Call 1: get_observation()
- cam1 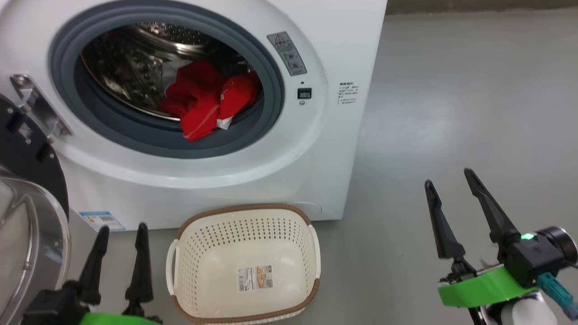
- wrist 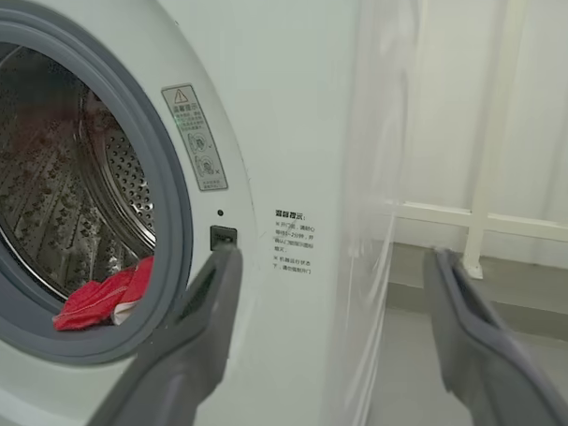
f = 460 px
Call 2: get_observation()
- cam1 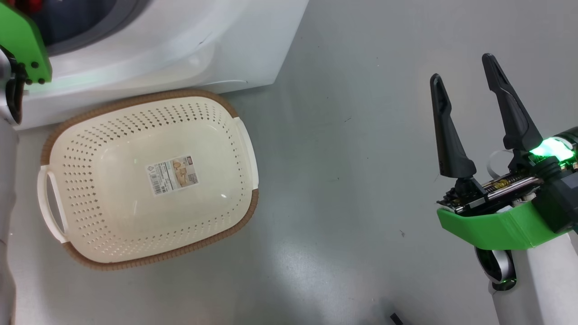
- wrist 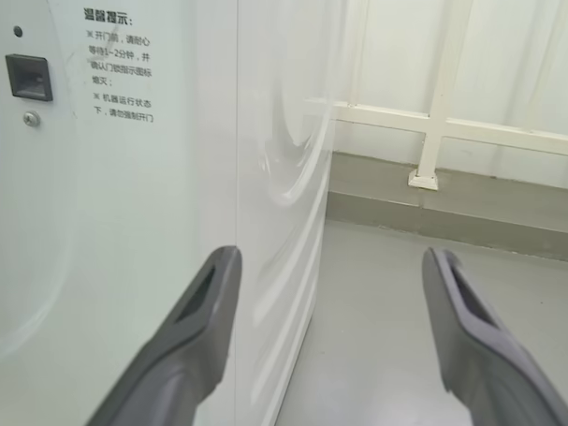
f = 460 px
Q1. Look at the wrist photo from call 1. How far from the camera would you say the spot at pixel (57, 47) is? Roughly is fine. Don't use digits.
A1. Three hundred fifty-six millimetres

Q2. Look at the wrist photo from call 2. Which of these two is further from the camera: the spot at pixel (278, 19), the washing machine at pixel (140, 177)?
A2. The spot at pixel (278, 19)

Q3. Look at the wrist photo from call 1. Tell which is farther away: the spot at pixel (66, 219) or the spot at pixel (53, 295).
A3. The spot at pixel (66, 219)

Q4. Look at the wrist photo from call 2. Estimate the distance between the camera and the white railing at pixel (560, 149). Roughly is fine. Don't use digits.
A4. Nine hundred ninety-eight millimetres

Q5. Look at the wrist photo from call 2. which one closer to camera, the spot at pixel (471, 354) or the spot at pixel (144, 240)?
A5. The spot at pixel (471, 354)

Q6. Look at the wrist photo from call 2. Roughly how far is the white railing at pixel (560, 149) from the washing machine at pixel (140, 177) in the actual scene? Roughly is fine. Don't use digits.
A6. One thousand fifty-two millimetres

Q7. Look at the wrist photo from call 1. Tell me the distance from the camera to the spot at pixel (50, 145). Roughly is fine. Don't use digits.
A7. Seven hundred seven millimetres

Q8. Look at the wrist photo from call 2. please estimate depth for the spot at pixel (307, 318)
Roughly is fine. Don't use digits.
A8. Seven hundred fifty-five millimetres

